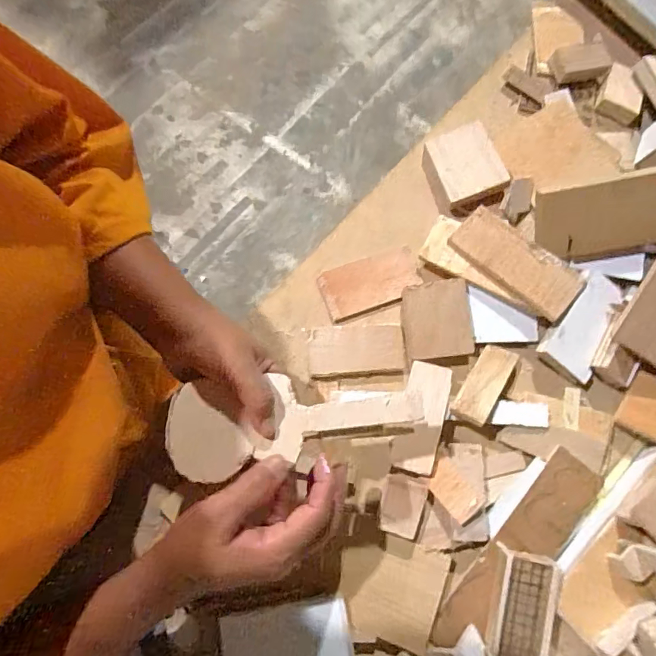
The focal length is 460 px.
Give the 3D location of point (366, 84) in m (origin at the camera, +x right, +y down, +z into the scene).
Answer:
(0.127, -0.806, 1.509)

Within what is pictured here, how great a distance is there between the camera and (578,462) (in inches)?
16.25

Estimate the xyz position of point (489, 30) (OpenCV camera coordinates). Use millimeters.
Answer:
(546, -1008, 1544)

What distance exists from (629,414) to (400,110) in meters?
1.321

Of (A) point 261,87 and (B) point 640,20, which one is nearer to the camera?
(B) point 640,20

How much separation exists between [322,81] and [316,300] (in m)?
1.332

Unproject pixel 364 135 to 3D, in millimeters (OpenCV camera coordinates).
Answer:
(118, -618, 1465)

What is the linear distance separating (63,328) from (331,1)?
178.3cm

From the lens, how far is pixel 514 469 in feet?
1.383

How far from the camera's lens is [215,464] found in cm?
33.2

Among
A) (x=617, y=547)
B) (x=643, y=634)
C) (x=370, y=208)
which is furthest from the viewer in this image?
(x=370, y=208)

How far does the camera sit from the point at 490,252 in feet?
1.486

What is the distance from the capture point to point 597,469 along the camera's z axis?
412 millimetres

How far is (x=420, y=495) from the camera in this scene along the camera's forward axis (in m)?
0.398

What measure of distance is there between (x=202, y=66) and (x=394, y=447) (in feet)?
5.047

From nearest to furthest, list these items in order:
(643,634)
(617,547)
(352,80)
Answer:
(643,634) → (617,547) → (352,80)

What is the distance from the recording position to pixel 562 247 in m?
0.453

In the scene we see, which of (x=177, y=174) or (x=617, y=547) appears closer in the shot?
(x=617, y=547)

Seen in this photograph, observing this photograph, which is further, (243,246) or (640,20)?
(243,246)

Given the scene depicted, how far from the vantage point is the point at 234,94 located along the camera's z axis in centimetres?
151.6

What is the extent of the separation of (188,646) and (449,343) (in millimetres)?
343

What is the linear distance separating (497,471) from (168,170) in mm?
1322

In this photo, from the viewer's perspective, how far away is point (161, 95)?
1465mm
